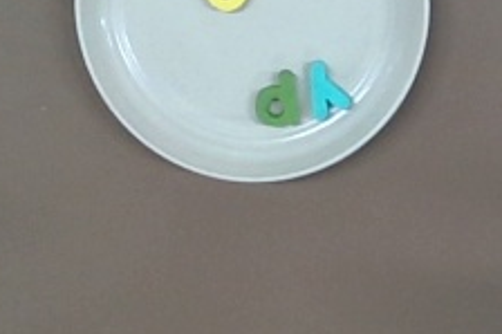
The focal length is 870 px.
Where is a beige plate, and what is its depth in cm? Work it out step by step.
Pixel: (178, 66)
Edges: (75, 5), (431, 5)
Span in the image = 431 - 75 = 356 px
Actual span ≈ 20.1 cm
Depth = focal length × actual span / span in the image = 870 × 20.1 / 356 = 49.1 cm
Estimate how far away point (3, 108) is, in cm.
53.0
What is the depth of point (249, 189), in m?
0.53
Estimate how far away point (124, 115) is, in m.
0.50
